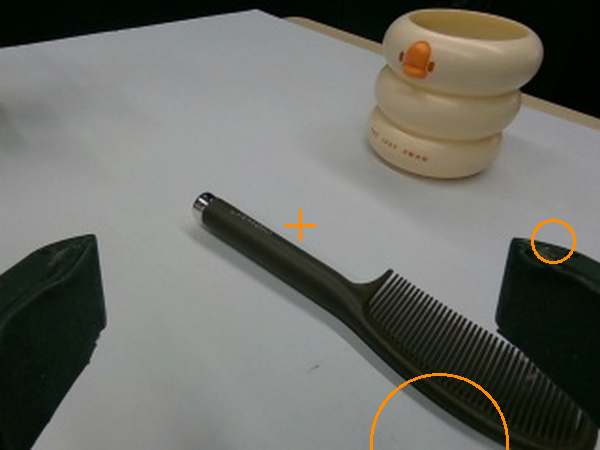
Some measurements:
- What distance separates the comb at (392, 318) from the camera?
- About 20.2 centimetres
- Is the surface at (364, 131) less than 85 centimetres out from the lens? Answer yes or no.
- Yes
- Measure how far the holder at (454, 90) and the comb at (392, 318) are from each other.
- About 15.6 centimetres
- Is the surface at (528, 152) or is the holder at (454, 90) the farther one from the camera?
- The surface at (528, 152)
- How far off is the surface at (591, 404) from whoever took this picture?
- About 7.4 centimetres
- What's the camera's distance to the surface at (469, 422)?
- About 17.3 centimetres
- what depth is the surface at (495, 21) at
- About 30.7 centimetres
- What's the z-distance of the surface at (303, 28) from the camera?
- About 60.4 centimetres
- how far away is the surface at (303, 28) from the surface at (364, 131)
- About 32.0 centimetres
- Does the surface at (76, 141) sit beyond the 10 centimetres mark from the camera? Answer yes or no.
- Yes
